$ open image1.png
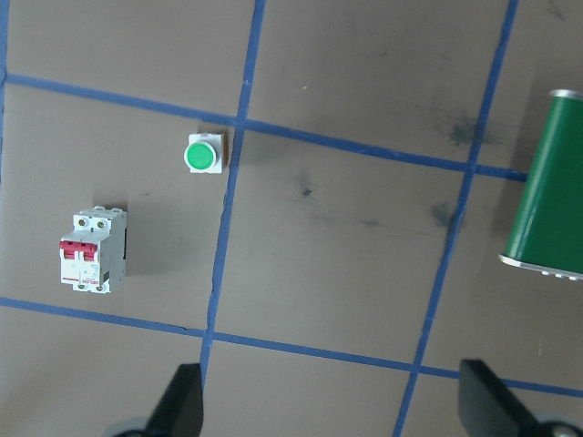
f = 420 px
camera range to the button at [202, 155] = 0.368m.
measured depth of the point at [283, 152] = 0.432m.
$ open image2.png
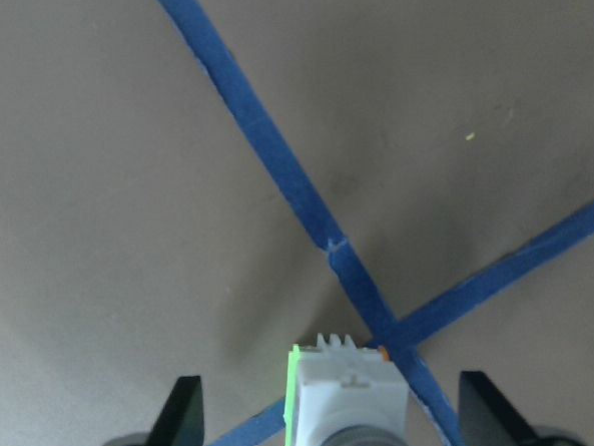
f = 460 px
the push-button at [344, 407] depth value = 0.126m.
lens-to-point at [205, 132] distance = 0.146m.
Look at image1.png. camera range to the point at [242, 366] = 0.484m.
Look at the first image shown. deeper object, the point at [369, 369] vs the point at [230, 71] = The point at [369, 369].
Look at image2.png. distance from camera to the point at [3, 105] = 0.140m.
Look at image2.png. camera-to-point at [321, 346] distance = 0.153m.
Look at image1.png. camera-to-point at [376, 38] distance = 0.411m.
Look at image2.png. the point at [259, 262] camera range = 0.154m.
